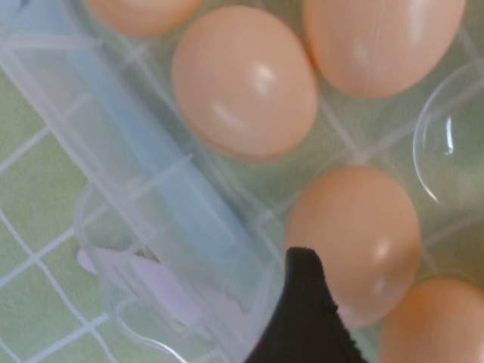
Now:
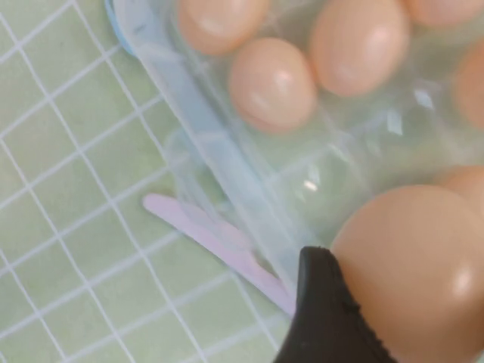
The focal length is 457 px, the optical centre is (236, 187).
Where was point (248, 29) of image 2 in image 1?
out of view
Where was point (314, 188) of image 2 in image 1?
hidden
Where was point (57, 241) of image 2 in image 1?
out of view
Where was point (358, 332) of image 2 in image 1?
on the gripper
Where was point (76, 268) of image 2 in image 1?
[3, 343]
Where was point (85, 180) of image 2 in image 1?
out of view
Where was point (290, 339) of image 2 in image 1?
on the gripper
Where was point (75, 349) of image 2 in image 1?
out of view
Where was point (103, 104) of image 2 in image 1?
out of view
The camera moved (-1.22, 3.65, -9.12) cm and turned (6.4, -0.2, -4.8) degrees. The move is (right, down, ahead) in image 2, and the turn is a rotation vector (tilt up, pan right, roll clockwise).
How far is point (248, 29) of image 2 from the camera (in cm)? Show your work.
In image 1: out of view, so can't triangulate
Depth by eye ~ 21.0 cm
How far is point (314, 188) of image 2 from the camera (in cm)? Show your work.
In image 1: hidden, so can't triangulate
Depth by eye ~ 25.7 cm
